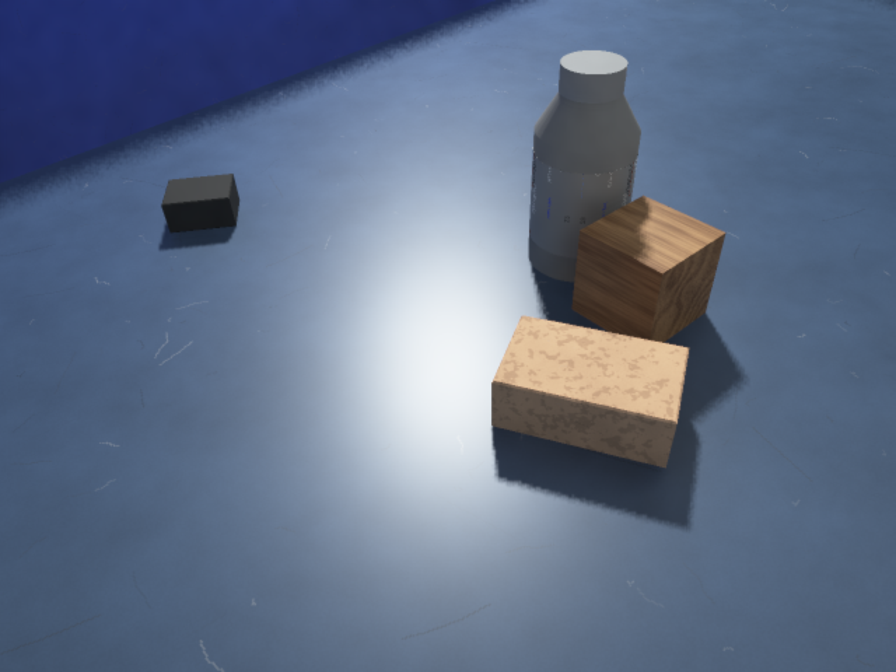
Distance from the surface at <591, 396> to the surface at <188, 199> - 26.7 centimeters
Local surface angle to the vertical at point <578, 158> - 2°
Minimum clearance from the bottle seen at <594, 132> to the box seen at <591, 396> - 6.4 centimeters
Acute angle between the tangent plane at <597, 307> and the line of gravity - 0°
